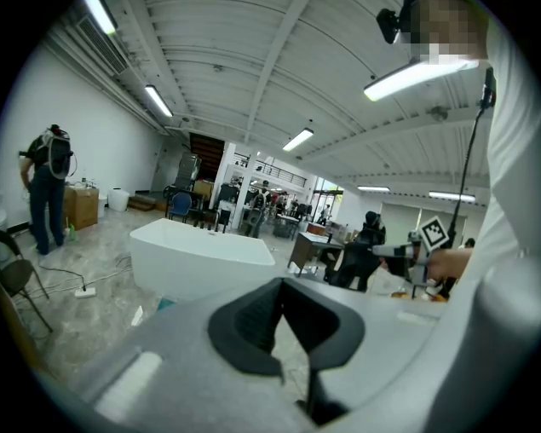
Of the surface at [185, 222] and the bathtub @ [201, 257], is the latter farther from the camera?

no

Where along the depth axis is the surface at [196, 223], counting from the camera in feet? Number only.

5.6

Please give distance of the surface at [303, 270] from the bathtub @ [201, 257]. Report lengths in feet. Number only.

7.1

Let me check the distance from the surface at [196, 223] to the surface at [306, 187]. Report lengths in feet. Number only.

16.9

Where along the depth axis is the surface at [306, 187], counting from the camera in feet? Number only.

19.0

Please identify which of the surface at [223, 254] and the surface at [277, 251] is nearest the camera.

surface at [223, 254]

